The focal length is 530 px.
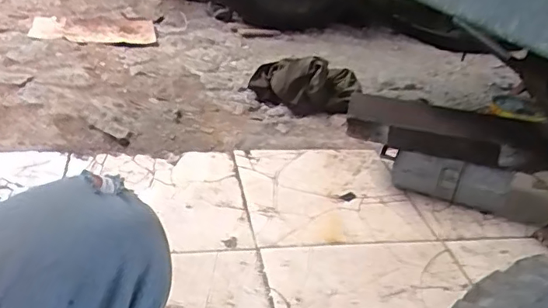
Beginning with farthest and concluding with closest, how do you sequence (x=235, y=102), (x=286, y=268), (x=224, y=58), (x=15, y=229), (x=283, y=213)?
1. (x=224, y=58)
2. (x=235, y=102)
3. (x=283, y=213)
4. (x=286, y=268)
5. (x=15, y=229)

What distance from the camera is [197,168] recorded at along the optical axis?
50.87 inches

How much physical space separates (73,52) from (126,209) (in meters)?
1.725

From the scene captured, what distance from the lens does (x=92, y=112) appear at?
1.447 meters

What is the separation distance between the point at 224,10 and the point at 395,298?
6.156 ft

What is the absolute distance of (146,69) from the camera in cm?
179.9

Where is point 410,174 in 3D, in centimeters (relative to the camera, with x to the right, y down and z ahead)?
(32.8, 5.1, 126.6)

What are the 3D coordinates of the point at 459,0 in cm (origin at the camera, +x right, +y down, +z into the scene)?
(30.6, -25.3, 86.5)

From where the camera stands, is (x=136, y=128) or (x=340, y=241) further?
(x=136, y=128)

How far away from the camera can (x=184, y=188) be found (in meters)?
1.233

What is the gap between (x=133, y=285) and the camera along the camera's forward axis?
33.1cm

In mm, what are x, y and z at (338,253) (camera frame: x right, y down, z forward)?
(129, 198, 1048)

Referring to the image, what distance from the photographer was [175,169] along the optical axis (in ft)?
4.214

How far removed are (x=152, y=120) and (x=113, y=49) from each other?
0.660 meters

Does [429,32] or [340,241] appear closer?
[340,241]

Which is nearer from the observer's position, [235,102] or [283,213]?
[283,213]

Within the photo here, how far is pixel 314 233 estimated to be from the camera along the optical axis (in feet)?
3.551

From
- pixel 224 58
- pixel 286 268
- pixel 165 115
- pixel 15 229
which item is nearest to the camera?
pixel 15 229

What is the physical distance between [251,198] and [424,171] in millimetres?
414

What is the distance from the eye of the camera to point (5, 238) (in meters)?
0.312

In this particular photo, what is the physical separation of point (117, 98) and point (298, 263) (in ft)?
2.753

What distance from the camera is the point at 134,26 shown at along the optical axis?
2175mm

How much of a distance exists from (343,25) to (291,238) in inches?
67.80
